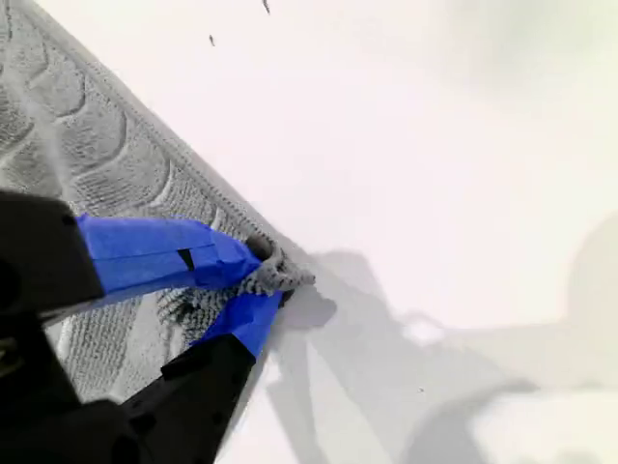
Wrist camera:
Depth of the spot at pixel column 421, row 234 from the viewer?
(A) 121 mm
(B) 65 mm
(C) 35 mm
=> (A)
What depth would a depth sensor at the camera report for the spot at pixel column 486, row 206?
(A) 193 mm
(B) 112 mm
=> (B)
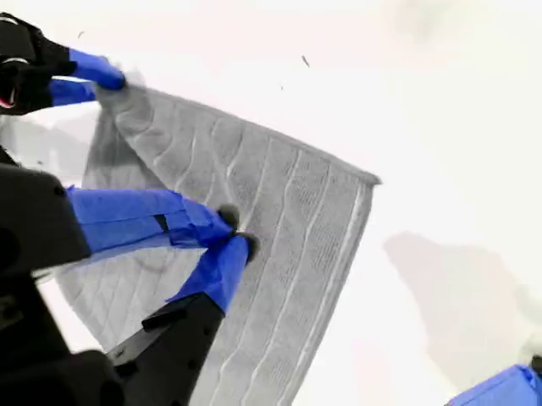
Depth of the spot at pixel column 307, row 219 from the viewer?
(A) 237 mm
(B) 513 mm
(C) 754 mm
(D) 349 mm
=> (A)
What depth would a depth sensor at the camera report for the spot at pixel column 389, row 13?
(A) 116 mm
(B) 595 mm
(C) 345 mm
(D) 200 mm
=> (D)
